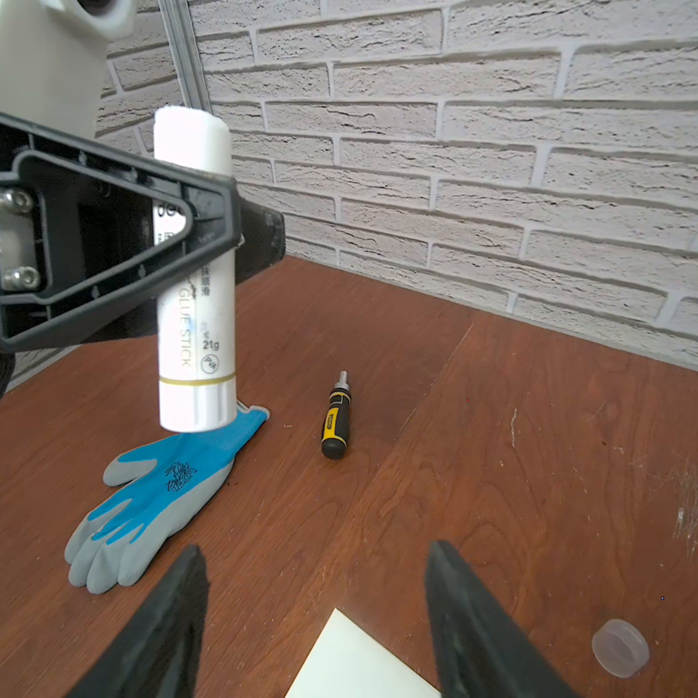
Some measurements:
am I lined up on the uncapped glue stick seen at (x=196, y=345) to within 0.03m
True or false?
false
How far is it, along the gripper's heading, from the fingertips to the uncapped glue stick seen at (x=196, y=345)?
about 0.05m
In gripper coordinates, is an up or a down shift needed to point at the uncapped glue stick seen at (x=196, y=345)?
up
